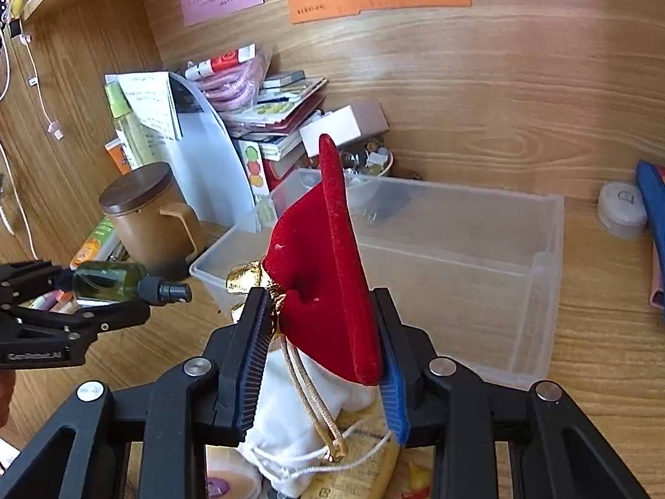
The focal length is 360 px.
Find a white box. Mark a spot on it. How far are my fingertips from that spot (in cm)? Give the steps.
Where the fingertips would meet: at (318, 310), depth: about 12.9 cm
White box: at (358, 119), depth: about 35.1 cm
Forward = object depth - fingertip depth = 35.1 - 12.9 = 22.2 cm
Right of the fingertips: about 4.2 cm
Down from the fingertips: about -12.8 cm
Straight-line distance = sqrt(forward^2 + right^2 + down^2) = sqrt(22.2^2 + 4.2^2 + (-12.8)^2) = 26.0 cm
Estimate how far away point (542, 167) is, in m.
0.336
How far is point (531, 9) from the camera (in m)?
0.254
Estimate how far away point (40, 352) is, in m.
0.143
